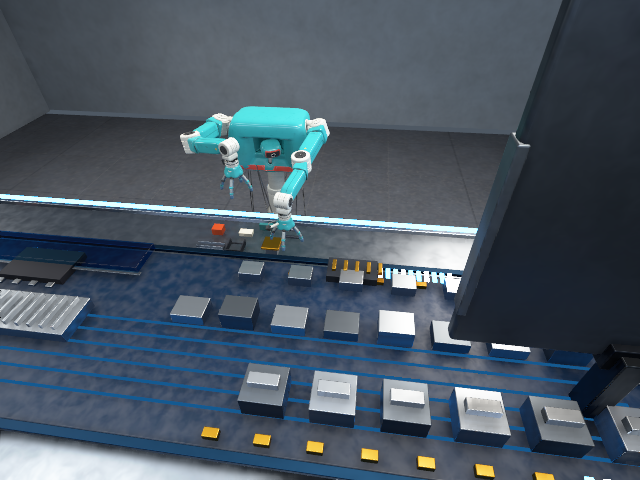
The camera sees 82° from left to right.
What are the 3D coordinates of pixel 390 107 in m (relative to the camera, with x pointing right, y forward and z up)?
(0.950, 4.988, 1.785)

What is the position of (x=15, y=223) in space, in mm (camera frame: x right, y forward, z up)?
(-1678, 2040, 91)

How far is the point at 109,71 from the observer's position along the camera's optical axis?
5.183 metres

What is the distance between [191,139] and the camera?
172.2 centimetres

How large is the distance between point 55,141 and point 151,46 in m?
1.769

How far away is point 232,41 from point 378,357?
184.32 inches

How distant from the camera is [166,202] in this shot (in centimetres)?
373.8

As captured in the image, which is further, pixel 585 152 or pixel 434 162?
pixel 434 162

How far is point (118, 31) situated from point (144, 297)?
4.789 m

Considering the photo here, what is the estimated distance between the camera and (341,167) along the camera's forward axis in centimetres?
424.4

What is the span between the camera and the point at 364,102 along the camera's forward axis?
4991 millimetres

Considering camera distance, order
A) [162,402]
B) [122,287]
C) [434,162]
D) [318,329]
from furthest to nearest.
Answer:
1. [434,162]
2. [122,287]
3. [318,329]
4. [162,402]

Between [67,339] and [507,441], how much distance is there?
155.9cm

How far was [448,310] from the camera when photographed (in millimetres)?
1494

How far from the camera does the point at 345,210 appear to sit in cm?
360.2

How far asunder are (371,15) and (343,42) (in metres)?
0.432

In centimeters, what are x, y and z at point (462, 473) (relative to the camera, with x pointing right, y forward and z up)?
(40.4, 105.0, -66.2)

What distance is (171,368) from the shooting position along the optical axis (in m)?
1.305

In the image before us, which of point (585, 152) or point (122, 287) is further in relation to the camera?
point (122, 287)

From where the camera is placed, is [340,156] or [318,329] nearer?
[318,329]

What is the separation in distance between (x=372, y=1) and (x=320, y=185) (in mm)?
2251

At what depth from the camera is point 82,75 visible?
5.273m

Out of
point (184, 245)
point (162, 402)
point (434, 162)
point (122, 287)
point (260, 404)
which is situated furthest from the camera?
point (434, 162)
